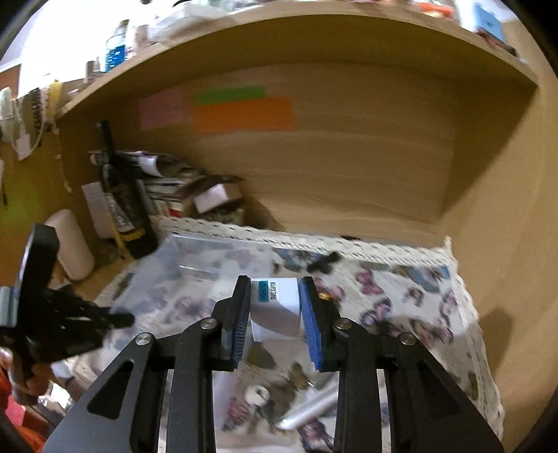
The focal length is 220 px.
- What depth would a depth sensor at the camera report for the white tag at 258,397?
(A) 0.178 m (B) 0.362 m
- A
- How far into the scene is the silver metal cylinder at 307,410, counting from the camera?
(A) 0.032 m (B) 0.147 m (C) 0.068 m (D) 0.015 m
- B
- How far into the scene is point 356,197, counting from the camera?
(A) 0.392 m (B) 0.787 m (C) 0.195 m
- A
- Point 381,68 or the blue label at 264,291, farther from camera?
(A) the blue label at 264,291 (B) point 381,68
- B
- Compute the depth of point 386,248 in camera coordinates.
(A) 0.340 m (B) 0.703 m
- A
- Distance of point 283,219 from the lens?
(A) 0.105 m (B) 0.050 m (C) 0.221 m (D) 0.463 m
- D
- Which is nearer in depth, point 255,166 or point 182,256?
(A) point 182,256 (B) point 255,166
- A
